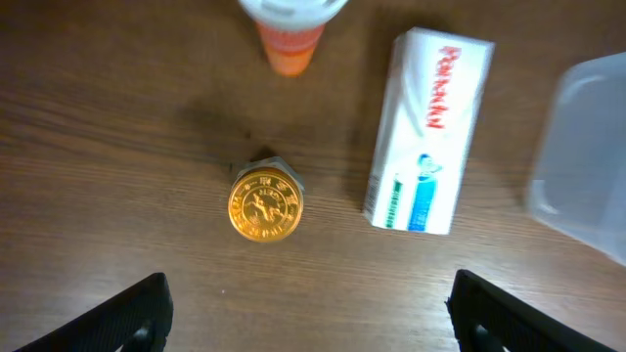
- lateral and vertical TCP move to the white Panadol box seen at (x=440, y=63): 0.074 meters right, 0.051 meters up
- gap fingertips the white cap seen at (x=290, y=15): 0.075 meters
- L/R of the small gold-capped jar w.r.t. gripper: left
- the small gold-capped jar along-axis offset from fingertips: 0.072 meters
